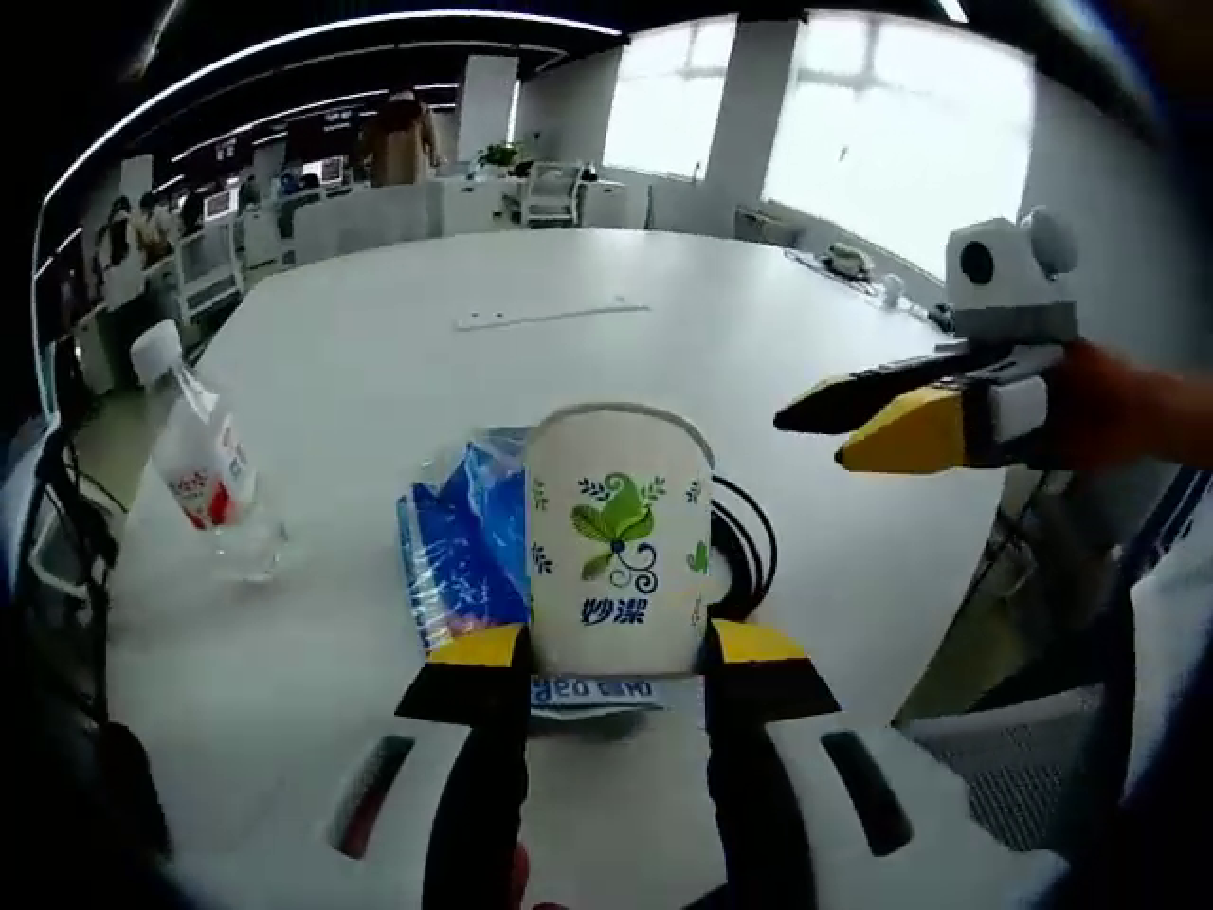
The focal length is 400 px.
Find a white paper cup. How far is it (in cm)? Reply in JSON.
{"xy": [618, 541], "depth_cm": 9.5}
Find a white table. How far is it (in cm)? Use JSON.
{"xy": [569, 285], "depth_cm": 62.6}
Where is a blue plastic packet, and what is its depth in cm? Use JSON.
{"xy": [461, 550], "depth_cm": 21.0}
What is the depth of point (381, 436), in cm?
30.1
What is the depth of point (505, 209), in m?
2.858
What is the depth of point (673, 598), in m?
0.097
